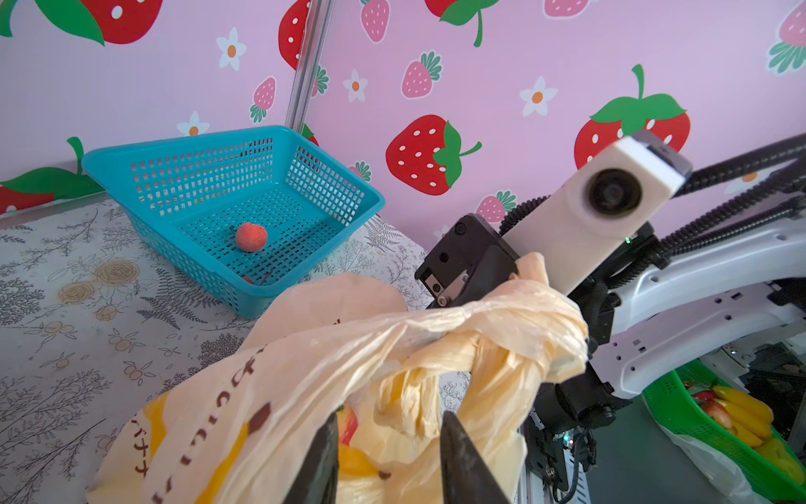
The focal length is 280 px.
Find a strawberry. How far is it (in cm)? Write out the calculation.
Pixel: (423, 154)
Edges: (401, 132), (459, 175)
Size in the image = √((459 − 401)² + (175 − 132)²) = 72 px
True size ≈ 16.9 cm
Distance from the camera = focal length × true size ÷ size in the image = 280 × 16.9 ÷ 72 = 65.7 cm
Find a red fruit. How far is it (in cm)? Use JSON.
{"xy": [292, 23], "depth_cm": 58.7}
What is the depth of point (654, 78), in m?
0.483
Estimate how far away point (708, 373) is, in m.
0.744
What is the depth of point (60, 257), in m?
0.331
